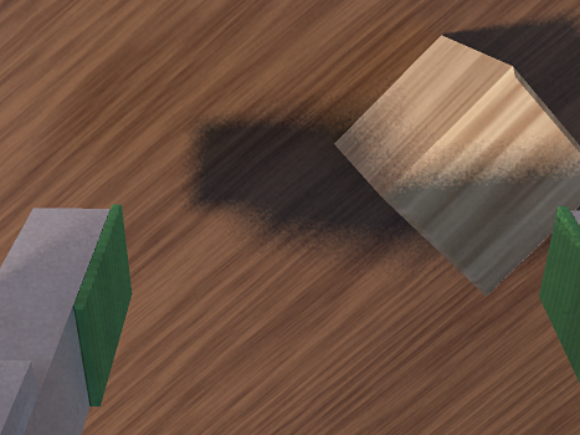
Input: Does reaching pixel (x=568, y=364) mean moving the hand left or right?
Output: Right
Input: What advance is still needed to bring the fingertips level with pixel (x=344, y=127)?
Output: About 5cm
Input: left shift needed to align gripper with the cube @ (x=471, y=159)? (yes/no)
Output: No
